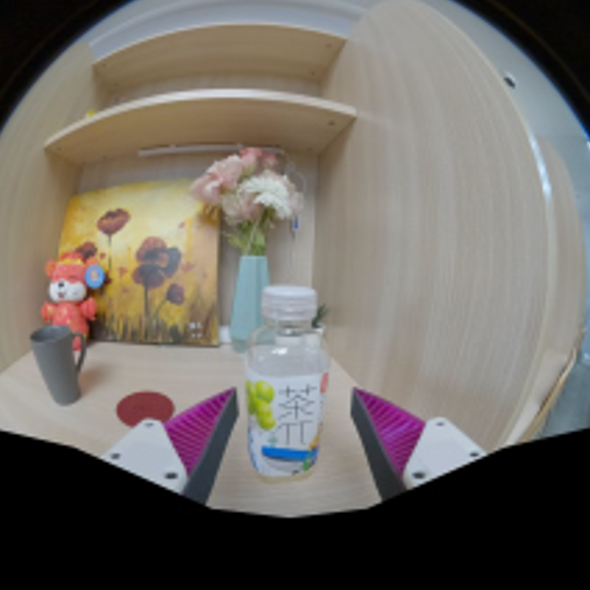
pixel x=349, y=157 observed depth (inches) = 16.4
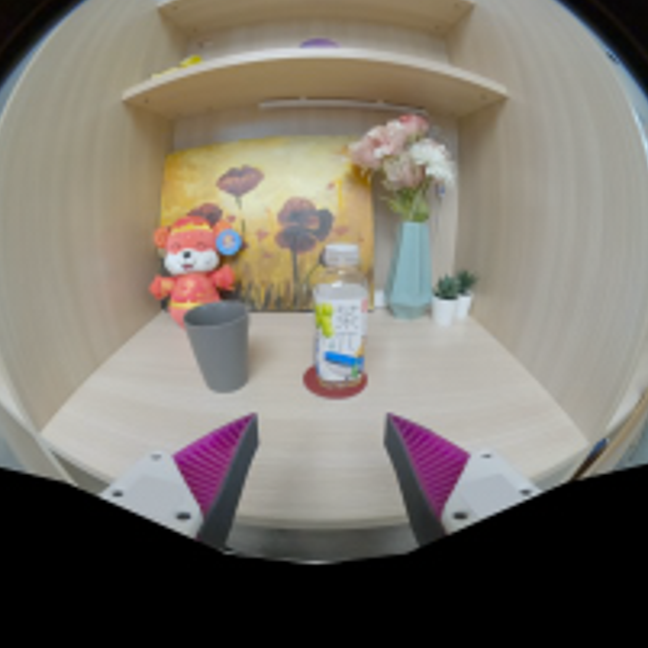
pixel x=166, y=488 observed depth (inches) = 2.9
